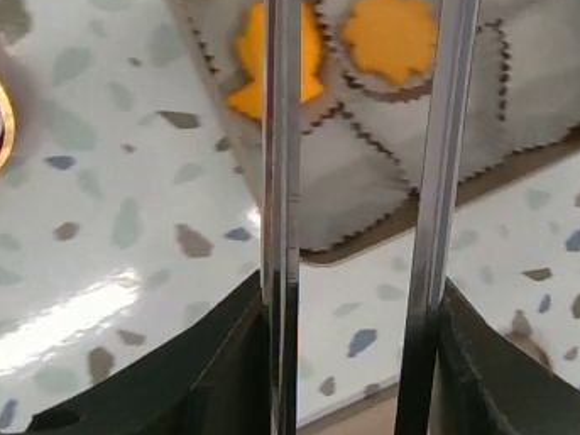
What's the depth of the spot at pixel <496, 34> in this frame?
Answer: Looks like 29.6 cm.
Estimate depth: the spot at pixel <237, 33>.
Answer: It's roughly 28.6 cm from the lens.
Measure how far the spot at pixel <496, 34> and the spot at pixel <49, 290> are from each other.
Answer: Roughly 23.7 cm.
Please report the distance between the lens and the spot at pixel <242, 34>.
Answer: I'd estimate 28.6 cm.
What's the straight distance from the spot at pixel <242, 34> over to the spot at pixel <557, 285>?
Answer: 22.3 cm
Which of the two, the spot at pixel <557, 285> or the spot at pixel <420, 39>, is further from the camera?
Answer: It would be the spot at pixel <557, 285>.
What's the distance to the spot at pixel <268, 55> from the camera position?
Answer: Depth: 27.6 cm.
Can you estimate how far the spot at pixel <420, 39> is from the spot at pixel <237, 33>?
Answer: It comes to 8.1 cm.
